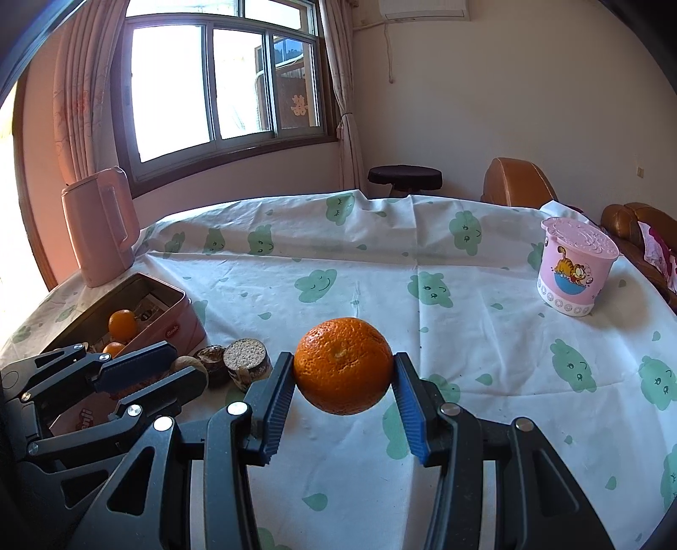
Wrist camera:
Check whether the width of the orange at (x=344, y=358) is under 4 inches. Yep
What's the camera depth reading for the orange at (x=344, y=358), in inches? 4.0 inches
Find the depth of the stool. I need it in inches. 68.9 inches
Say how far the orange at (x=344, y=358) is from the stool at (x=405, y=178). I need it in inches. 75.4 inches
